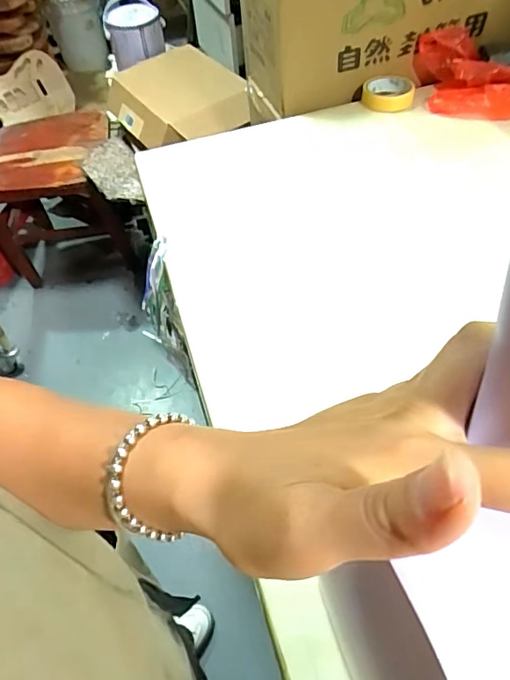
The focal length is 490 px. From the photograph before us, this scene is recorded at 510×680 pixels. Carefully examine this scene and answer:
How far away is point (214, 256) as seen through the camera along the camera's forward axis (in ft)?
3.784

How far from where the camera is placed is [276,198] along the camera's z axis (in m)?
1.028

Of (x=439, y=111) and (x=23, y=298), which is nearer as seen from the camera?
(x=439, y=111)

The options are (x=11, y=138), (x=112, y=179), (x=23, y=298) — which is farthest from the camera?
(x=23, y=298)

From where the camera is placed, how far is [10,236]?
1594mm

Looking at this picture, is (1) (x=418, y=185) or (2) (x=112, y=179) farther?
(2) (x=112, y=179)

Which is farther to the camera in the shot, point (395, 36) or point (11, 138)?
point (11, 138)

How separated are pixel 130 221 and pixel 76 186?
0.418 metres

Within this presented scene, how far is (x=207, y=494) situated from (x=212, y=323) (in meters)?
1.095

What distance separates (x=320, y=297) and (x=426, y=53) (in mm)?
539

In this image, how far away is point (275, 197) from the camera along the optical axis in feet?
3.363

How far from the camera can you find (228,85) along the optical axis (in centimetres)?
124.6

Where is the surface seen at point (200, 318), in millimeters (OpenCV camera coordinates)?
(-140, -55, 1249)

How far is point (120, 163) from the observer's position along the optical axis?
1377 mm

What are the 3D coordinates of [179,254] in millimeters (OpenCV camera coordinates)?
(-173, -198, 1132)

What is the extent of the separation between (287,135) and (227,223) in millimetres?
252

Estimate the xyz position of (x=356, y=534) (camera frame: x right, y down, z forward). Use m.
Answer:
(0.025, 0.049, 0.123)

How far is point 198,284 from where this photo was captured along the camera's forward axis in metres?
1.196

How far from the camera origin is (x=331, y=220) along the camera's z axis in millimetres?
1058

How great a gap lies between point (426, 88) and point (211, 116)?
1.759 feet

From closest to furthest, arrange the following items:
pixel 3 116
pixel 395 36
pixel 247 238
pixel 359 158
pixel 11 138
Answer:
pixel 395 36
pixel 359 158
pixel 247 238
pixel 11 138
pixel 3 116

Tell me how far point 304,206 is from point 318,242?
3.80 inches

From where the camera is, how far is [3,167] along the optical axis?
1556mm
